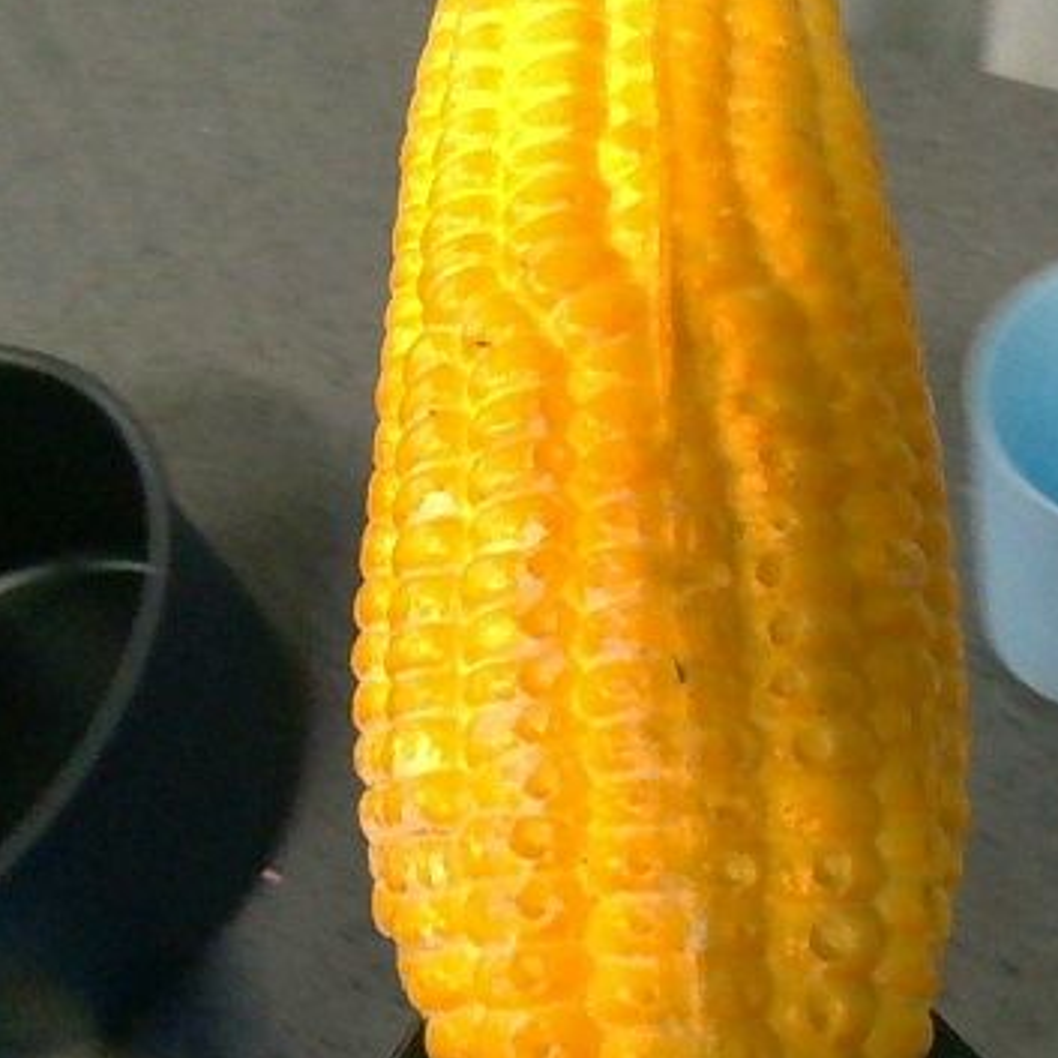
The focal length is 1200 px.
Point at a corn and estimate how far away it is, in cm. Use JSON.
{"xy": [660, 645], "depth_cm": 7.3}
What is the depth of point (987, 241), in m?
0.366
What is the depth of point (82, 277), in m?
0.449
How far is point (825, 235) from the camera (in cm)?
8.6
